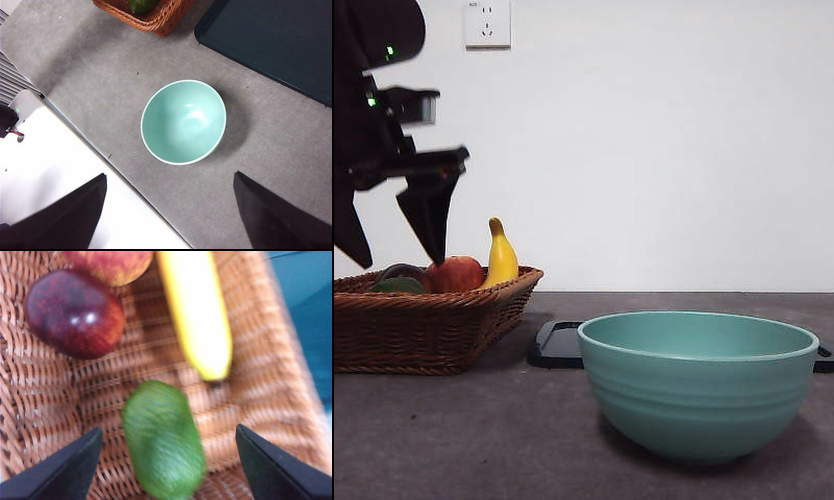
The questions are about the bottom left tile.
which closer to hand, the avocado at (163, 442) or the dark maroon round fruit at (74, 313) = avocado
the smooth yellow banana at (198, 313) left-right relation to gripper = right
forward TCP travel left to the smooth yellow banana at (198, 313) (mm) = 75
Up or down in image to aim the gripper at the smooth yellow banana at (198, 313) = up
